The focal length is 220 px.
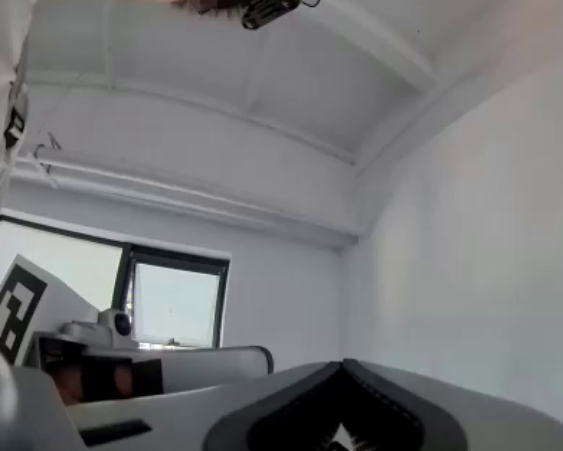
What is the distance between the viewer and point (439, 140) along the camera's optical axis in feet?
4.022

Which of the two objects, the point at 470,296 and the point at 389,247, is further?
the point at 389,247

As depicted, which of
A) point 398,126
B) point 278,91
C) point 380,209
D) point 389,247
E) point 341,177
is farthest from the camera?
point 341,177

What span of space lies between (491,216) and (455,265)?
332 millimetres

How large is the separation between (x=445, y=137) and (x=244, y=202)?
4.764ft

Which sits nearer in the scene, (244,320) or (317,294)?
(244,320)

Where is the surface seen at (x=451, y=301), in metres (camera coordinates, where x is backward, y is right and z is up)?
(-0.877, 0.889, -0.398)

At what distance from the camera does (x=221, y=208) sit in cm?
165.9

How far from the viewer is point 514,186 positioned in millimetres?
665

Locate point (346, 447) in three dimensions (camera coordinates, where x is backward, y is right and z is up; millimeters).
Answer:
(-1318, 437, -1984)

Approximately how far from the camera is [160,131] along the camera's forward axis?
1.994 metres

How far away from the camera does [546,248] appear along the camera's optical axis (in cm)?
47.2

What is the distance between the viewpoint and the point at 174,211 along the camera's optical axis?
1804 millimetres

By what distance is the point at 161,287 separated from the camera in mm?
1900

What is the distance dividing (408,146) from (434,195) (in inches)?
27.77

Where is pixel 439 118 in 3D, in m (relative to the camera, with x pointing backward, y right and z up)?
(-1.388, 1.196, 0.919)

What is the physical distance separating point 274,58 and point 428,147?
1.585 m

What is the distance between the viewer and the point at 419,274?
1146mm

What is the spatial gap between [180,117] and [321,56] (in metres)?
1.419

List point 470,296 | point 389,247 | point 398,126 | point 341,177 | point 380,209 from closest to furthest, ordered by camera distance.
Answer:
point 470,296
point 389,247
point 380,209
point 398,126
point 341,177

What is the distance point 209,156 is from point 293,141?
910 mm

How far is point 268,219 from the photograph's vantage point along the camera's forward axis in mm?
1773

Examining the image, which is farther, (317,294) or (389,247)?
(317,294)
